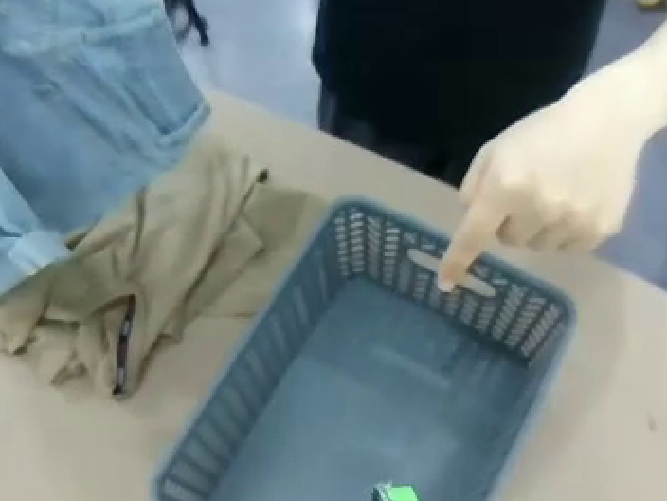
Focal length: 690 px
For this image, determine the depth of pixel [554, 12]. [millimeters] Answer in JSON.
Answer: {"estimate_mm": 615}
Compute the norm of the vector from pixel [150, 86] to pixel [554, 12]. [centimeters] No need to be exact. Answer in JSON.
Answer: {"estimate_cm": 39}
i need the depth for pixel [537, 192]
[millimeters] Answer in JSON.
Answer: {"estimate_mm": 370}
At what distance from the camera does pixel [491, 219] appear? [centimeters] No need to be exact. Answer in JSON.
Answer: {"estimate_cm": 39}
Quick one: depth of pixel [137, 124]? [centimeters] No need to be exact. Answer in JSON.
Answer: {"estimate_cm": 47}
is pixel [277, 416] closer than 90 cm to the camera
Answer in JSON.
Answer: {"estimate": true}
